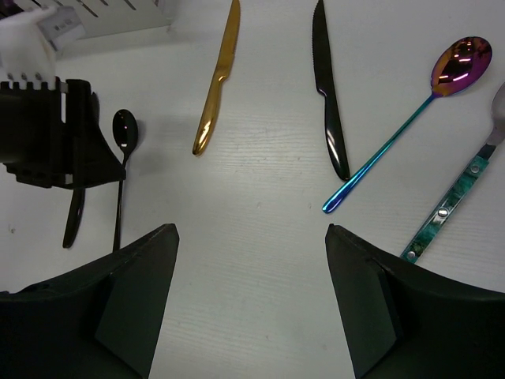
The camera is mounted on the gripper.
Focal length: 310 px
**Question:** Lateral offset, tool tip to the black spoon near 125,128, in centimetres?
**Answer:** 15.6 to the left

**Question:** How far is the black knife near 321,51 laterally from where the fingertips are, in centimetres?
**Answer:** 7.6 to the right

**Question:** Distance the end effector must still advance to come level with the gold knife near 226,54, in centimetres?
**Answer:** 28.7

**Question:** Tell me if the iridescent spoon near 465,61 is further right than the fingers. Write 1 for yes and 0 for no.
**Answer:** 1

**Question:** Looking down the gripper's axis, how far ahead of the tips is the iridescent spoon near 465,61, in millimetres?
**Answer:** 182

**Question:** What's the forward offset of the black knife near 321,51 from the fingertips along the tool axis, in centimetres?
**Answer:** 25.2

